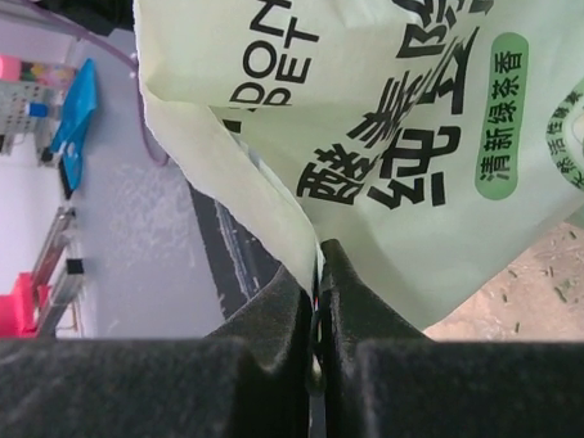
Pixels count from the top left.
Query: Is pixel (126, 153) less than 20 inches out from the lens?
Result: No.
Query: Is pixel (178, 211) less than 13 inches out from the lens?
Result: No.
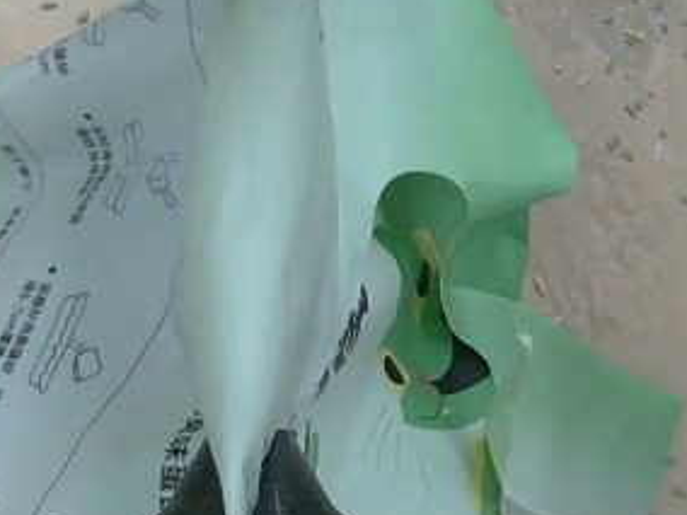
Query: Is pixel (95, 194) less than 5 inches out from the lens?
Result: No.
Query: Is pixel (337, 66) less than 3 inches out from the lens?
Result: No.
